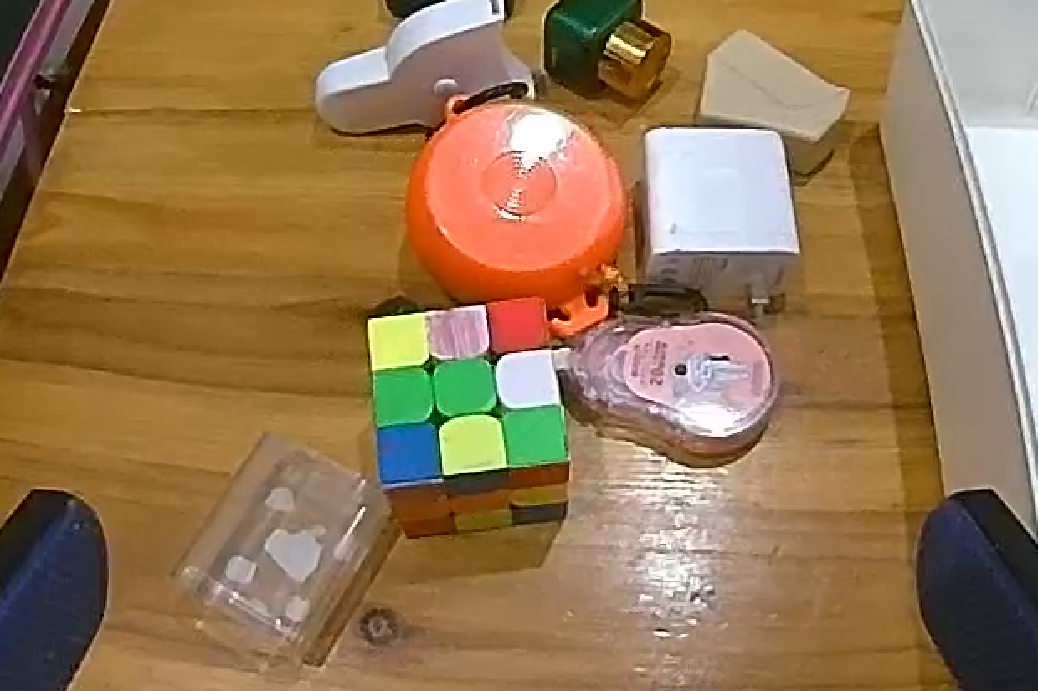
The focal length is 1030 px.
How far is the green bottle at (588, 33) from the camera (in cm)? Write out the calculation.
Real size ≈ 5.3 cm
Opposite edges: (546, 12), (663, 71)
Size in the image = √((663 - 546)² + (71 - 12)²) = 131 px
Distance = focal length × real size / size in the image = 1030 × 5.3 / 131 = 41.7 cm
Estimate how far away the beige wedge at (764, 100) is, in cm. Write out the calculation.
Real size ≈ 6.2 cm
Opposite edges: (705, 65), (837, 144)
Size in the image = √((837 - 705)² + (144 - 65)²) = 154 px
Distance = focal length × real size / size in the image = 1030 × 6.2 / 154 = 41.5 cm
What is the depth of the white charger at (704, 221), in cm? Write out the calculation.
Real size ≈ 5.6 cm
Opposite edges: (639, 220), (795, 223)
Size in the image = √((795 - 639)² + (223 - 220)²) = 156 px
Distance = focal length × real size / size in the image = 1030 × 5.6 / 156 = 37.0 cm
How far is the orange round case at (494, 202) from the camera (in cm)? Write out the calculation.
Real size ≈ 7.7 cm
Opposite edges: (407, 180), (625, 237)
Size in the image = √((625 - 407)² + (237 - 180)²) = 225 px
Distance = focal length × real size / size in the image = 1030 × 7.7 / 225 = 35.2 cm
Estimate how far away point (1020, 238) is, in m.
0.38
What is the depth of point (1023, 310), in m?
0.36
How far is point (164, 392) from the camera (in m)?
0.36
